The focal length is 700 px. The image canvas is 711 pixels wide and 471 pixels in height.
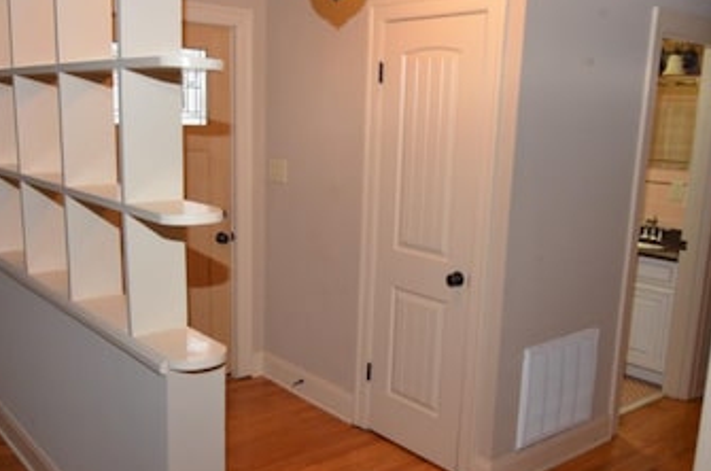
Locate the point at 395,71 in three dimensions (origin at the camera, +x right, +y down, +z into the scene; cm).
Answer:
(18, -75, 320)

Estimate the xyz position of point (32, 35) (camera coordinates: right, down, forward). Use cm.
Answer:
(-125, -77, 269)

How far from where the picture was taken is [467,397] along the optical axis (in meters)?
3.04

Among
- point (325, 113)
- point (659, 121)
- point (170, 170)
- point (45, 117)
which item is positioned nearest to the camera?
point (170, 170)

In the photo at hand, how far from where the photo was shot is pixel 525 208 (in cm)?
286

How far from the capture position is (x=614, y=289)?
337cm

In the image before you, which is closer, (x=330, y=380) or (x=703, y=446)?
(x=703, y=446)

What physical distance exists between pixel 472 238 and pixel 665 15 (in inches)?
55.0

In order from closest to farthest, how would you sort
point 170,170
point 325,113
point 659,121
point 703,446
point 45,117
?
point 703,446, point 170,170, point 45,117, point 325,113, point 659,121

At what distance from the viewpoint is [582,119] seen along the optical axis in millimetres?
2994

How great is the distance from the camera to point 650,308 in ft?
14.1

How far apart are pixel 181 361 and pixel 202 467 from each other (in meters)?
0.38

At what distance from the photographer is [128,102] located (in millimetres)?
1932

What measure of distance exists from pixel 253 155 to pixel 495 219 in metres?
1.70

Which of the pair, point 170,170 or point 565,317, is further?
point 565,317

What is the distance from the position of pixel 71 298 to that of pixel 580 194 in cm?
213

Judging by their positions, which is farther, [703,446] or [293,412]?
[293,412]

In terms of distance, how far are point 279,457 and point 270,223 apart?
55.1 inches

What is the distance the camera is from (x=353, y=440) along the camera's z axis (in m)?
3.47

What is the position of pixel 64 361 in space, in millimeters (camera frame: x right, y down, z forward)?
(-1101, 479, 2594)

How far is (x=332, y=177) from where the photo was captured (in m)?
3.63

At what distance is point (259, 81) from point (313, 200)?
790 mm

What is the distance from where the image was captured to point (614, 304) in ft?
11.1
